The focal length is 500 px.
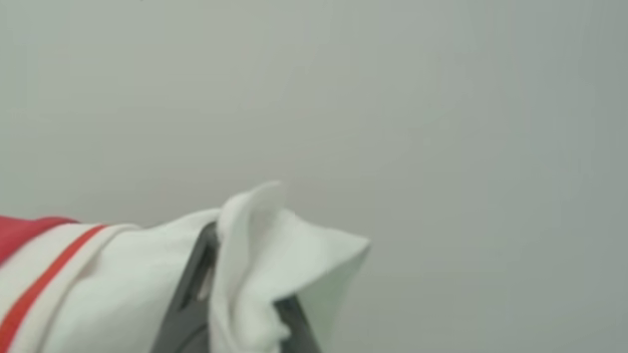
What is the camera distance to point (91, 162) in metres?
0.636

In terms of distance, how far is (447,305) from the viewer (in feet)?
1.982

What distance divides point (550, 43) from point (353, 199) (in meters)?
0.245

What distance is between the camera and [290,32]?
549mm

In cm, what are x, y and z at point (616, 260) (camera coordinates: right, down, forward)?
(31.2, 8.9, 55.6)

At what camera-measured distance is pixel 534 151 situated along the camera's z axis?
541mm

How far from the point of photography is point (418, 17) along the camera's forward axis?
0.525 meters

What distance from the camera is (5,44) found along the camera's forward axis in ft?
2.007

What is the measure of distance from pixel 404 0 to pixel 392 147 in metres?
0.151

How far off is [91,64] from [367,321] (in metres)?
0.482

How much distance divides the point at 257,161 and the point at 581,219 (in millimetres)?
351

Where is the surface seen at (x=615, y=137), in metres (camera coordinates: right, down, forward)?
(0.288, -0.036, 0.524)

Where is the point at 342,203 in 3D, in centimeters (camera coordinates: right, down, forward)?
(3.2, 3.2, 59.0)

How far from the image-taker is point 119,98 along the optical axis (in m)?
0.603

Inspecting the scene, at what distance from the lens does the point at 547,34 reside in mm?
510

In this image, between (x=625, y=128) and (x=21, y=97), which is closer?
(x=625, y=128)

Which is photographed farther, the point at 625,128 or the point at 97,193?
the point at 97,193

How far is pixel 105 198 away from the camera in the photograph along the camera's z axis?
0.647m

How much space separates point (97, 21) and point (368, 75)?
33.6 centimetres
